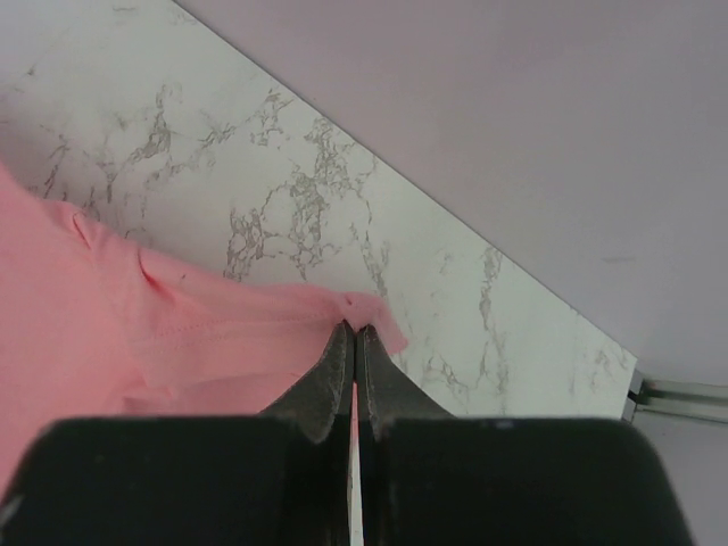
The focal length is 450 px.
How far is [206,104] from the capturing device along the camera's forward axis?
0.928ft

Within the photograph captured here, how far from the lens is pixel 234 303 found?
0.216 m

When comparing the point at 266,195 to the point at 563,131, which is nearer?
the point at 563,131

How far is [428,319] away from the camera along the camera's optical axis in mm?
334

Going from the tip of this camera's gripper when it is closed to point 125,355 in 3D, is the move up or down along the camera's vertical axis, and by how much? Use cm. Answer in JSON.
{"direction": "down", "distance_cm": 2.1}

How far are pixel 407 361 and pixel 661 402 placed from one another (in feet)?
0.989

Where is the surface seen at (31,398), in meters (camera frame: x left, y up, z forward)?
(0.163, -0.062, 0.217)

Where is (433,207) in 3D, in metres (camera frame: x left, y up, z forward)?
(-0.056, 0.052, 0.348)

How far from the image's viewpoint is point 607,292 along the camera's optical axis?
13.91 inches

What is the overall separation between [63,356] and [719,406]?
1.688ft

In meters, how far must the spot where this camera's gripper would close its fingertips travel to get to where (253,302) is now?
0.084

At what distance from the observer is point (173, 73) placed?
0.276 m

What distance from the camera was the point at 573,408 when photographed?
386 millimetres

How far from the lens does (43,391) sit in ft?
0.719

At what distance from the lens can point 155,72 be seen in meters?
0.272

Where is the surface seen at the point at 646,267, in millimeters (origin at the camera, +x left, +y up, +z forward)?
(-197, 4, 304)

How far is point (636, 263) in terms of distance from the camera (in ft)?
1.000

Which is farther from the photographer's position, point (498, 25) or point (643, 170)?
point (643, 170)

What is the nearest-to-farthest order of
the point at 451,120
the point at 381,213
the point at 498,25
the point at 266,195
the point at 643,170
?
the point at 498,25 → the point at 643,170 → the point at 451,120 → the point at 266,195 → the point at 381,213

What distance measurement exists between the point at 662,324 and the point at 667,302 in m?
0.039

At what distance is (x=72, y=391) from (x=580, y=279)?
0.352 metres

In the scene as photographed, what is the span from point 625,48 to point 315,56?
170 millimetres

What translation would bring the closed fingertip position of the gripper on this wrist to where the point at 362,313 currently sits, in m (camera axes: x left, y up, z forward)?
(-0.002, 0.006, 0.014)

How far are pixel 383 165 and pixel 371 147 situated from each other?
1.6 cm

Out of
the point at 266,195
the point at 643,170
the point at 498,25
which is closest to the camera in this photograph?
the point at 498,25

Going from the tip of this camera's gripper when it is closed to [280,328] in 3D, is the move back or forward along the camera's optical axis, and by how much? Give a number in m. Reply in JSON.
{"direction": "forward", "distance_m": 0.074}
